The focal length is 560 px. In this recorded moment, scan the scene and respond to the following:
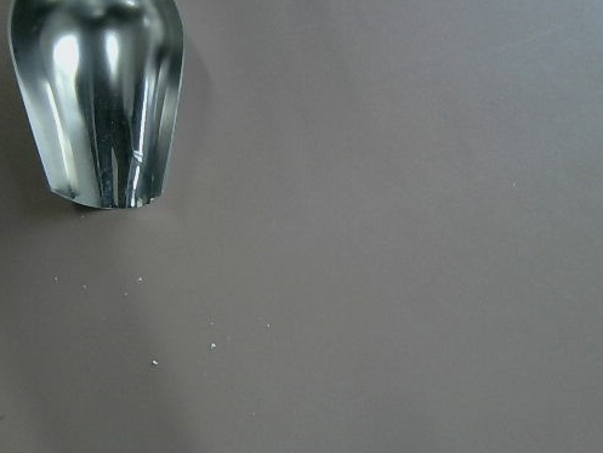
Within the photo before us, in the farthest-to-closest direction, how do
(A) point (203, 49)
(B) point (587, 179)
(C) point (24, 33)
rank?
(B) point (587, 179)
(A) point (203, 49)
(C) point (24, 33)

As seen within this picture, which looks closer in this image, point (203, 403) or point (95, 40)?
point (95, 40)

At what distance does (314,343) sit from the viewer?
37.2 centimetres

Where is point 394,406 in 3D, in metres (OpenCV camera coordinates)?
(0.062, 0.121, 0.380)

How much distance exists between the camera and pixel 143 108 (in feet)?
1.08

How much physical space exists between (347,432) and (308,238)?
0.439ft

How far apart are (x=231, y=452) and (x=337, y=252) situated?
15.2cm

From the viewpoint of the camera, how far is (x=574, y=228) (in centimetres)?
38.1

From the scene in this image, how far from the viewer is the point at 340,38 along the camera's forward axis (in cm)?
35.9

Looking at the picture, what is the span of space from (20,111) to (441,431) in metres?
0.35

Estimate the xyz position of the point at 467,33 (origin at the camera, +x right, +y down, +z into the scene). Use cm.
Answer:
(10.7, -12.4, 36.5)

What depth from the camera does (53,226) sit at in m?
0.35

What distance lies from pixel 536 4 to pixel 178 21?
22.8cm

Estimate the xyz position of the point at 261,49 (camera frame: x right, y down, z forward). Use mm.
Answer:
(-26, -113, 355)

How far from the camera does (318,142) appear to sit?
1.189 feet

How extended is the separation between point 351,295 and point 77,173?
0.620ft

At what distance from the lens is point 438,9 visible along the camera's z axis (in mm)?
363

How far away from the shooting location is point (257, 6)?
1.159 feet

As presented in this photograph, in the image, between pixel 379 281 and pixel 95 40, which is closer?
pixel 95 40

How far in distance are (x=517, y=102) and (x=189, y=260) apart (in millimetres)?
236

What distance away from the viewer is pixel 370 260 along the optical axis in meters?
0.37

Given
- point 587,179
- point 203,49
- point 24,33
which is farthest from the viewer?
point 587,179

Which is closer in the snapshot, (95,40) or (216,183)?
(95,40)
